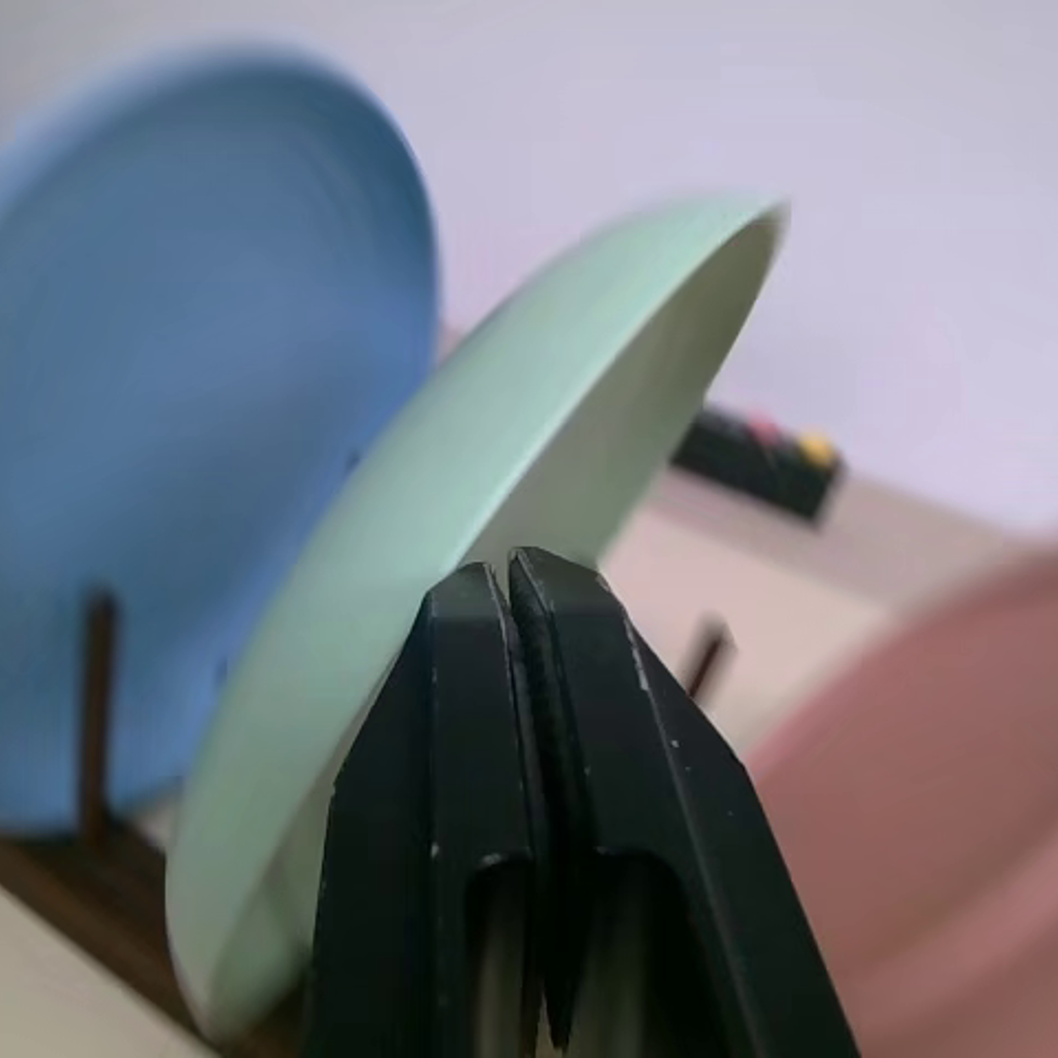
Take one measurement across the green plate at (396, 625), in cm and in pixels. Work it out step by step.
Real size ≈ 12.4 cm
Edges: (171, 940), (704, 199)
Apparent size = √((704 − 171)² + (940 − 199)²) = 913 px
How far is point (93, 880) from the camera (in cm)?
21.3
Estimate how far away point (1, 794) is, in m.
0.188
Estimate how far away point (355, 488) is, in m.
0.105
